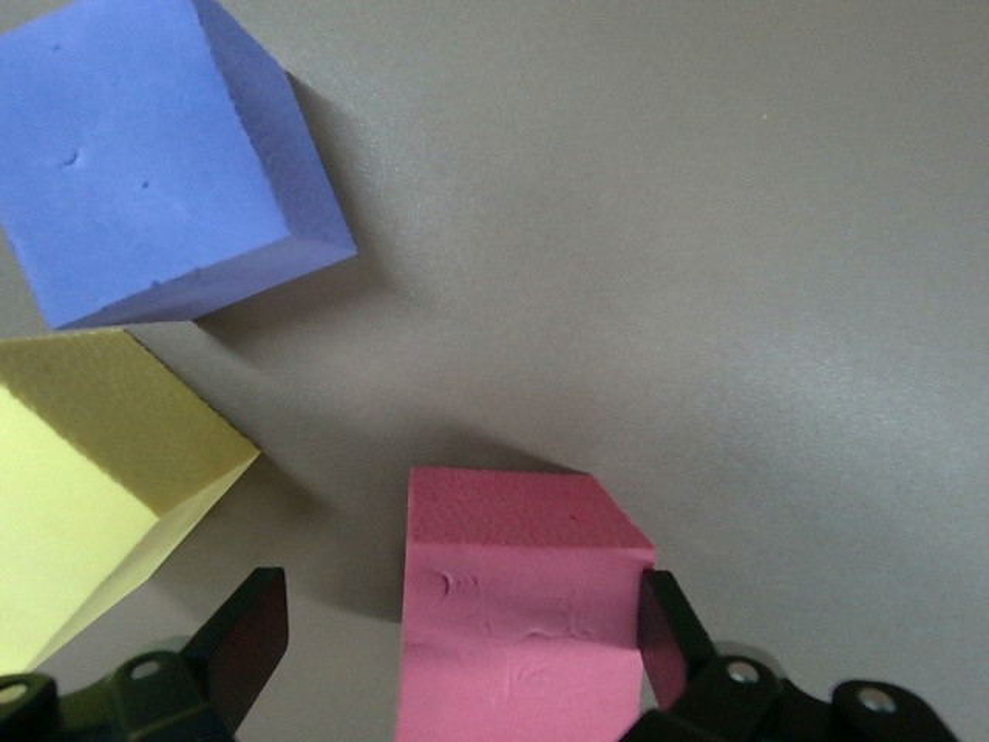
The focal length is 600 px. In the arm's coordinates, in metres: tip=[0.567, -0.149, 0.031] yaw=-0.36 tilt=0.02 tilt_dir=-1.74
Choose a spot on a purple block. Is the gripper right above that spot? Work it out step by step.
Purple block: pixel (166, 194)
Spot straight below the gripper: (461, 604)
Error right in the image ≈ -0.060 m
Error up in the image ≈ 0.106 m
Image right, in the arm's axes = (cos(yaw), sin(yaw)) = (cos(-0.36), sin(-0.36)) = (0.936, -0.352)
Image up, in the arm's axes = (-sin(yaw), cos(yaw)) = (0.352, 0.936)
Move = error right * image right + error up * image up = -0.060 * (0.936, -0.352) + 0.106 * (0.352, 0.936) = (-0.019, 0.120) m
Target = tip + move = (0.567, -0.149) + (-0.019, 0.120) = (0.548, -0.029) m
Length of the move = sqrt((-0.019)^2 + 0.120^2) = 0.121 m
Lined up (within 0.02 m)? 0.121 >= 0.02, so no
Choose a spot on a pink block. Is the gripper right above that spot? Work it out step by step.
Pink block: pixel (527, 563)
Spot straight below the gripper: (461, 604)
Error right in the image ≈ 0.017 m
Error up in the image ≈ 0.020 m
Image right, in the arm's axes = (cos(yaw), sin(yaw)) = (cos(-0.36), sin(-0.36)) = (0.936, -0.352)
Image up, in the arm's axes = (-sin(yaw), cos(yaw)) = (0.352, 0.936)
Move = error right * image right + error up * image up = 0.017 * (0.936, -0.352) + 0.020 * (0.352, 0.936) = (0.023, 0.013) m
Target = tip + move = (0.567, -0.149) + (0.023, 0.013) = (0.590, -0.136) m
Length of the move = sqrt(0.023^2 + 0.013^2) = 0.026 m
Lined up (within 0.02 m)? 0.026 >= 0.02, so no
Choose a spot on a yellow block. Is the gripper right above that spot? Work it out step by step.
Yellow block: pixel (115, 456)
Spot straight below the gripper: (461, 604)
Error right in the image ≈ -0.082 m
Error up in the image ≈ 0.046 m
Image right, in the arm's axes = (cos(yaw), sin(yaw)) = (cos(-0.36), sin(-0.36)) = (0.936, -0.352)
Image up, in the arm's axes = (-sin(yaw), cos(yaw)) = (0.352, 0.936)
Move = error right * image right + error up * image up = -0.082 * (0.936, -0.352) + 0.046 * (0.352, 0.936) = (-0.061, 0.072) m
Target = tip + move = (0.567, -0.149) + (-0.061, 0.072) = (0.506, -0.077) m
Length of the move = sqrt((-0.061)^2 + 0.072^2) = 0.094 m
Lined up (within 0.02 m)? 0.094 >= 0.02, so no
